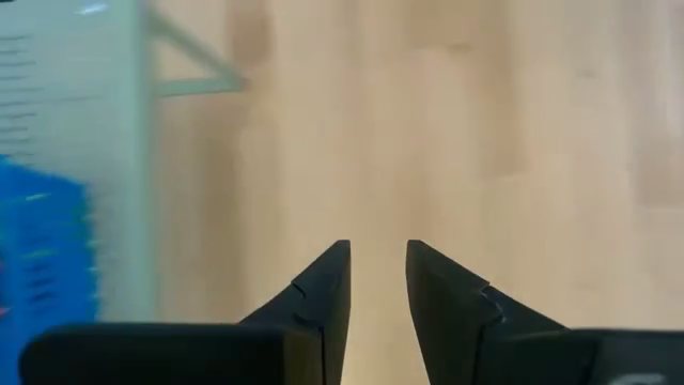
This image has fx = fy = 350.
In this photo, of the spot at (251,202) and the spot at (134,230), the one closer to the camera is the spot at (134,230).
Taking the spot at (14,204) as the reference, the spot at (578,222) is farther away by 0.158 metres.
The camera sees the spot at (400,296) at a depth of 0.336 metres.
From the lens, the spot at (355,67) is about 0.341 metres away.
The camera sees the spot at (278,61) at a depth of 0.350 metres.
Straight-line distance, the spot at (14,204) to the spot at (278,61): 0.252 metres.
